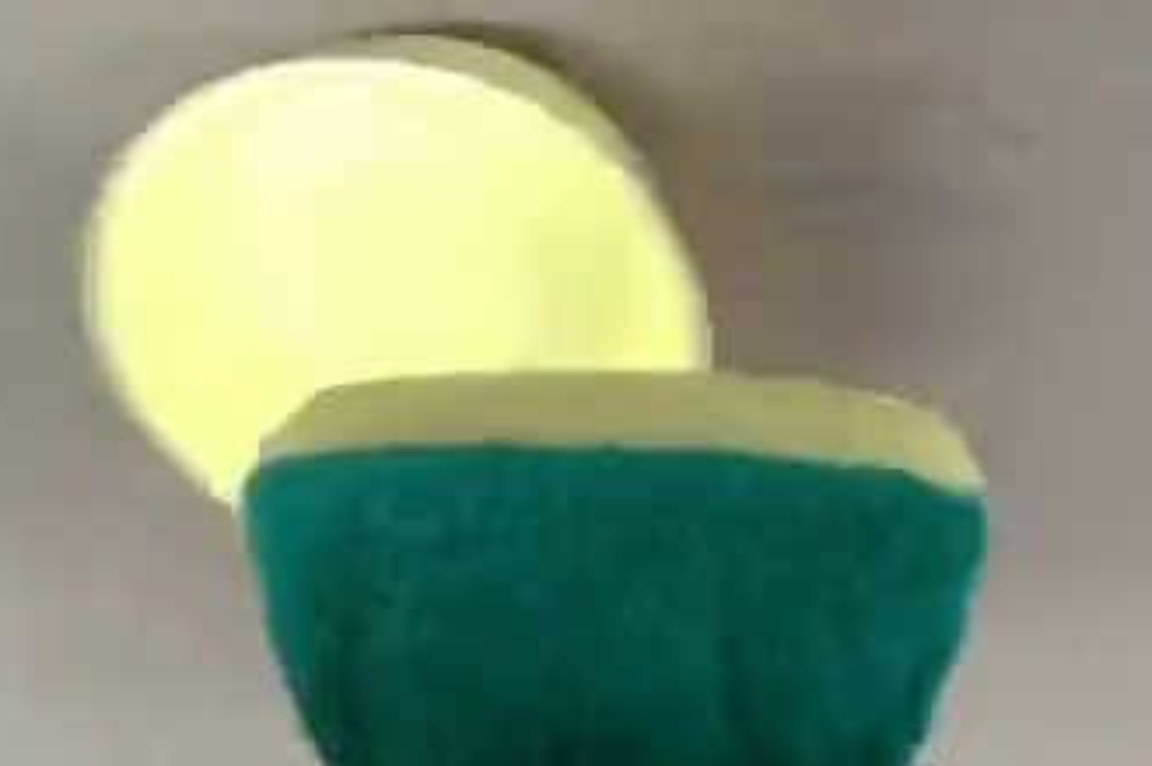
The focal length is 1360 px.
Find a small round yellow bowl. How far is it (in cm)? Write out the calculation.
Pixel: (400, 208)
Edge pixels: (93, 328), (642, 171)
Span in the image = √((642 − 93)² + (328 − 171)²) = 571 px
True span ≈ 11.2 cm
Depth = focal length × true span ÷ span in the image = 1360 × 11.2 ÷ 571 = 26.7 cm
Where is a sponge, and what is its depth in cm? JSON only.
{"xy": [618, 631], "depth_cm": 11.5}
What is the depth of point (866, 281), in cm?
30.7
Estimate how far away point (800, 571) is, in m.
0.115
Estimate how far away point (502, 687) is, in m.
0.116
